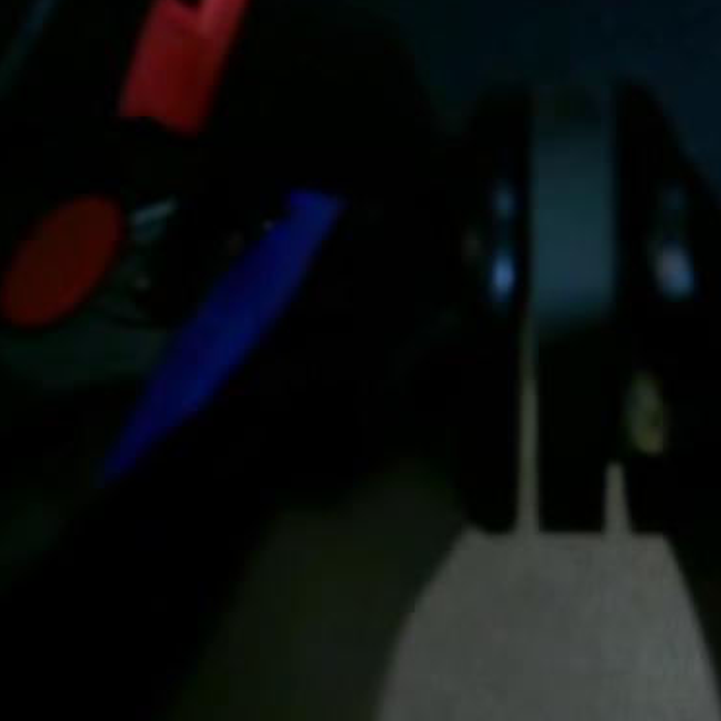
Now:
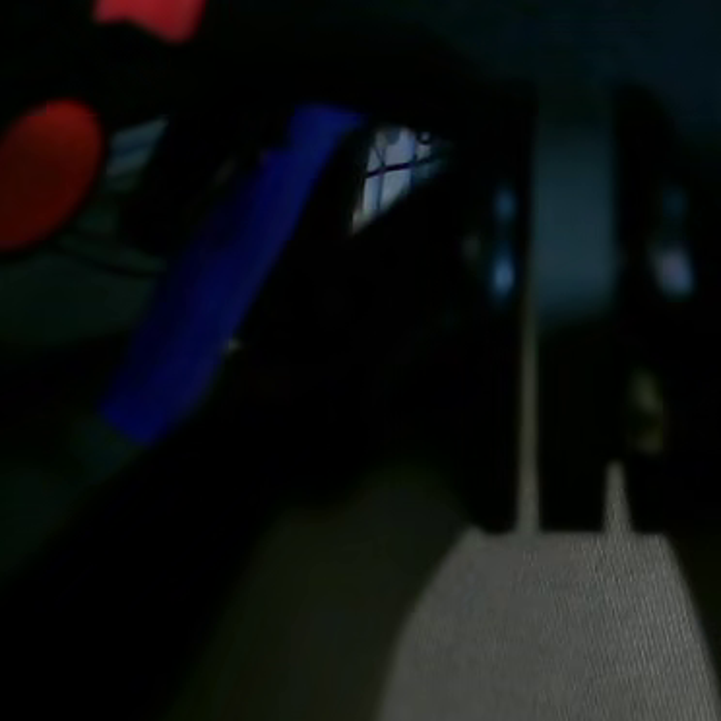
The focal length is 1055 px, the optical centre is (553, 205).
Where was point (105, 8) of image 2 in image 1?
[127, 106]
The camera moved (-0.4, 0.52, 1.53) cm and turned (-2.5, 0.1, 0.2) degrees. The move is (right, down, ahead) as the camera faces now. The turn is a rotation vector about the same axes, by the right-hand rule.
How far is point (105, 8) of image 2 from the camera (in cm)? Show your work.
Same point in image 1: (127, 106)
Lens distortion: small
Corrected for the turn = (127, 106) rotated by (2.5, -0.1, -0.2) degrees = (122, 61)
Parallax in y = 61 - 8 = 53 px
Pixels from centre = 61 - 205 = -144 px
Depth = (focal length * move down - pixels from centre * move ahead) / parallax = (1055 * 0.52 - (-144) * 1.53) / 53 = (548.6 - (-220.32)) / 53 = 768.92 / 53 = 14.5 cm
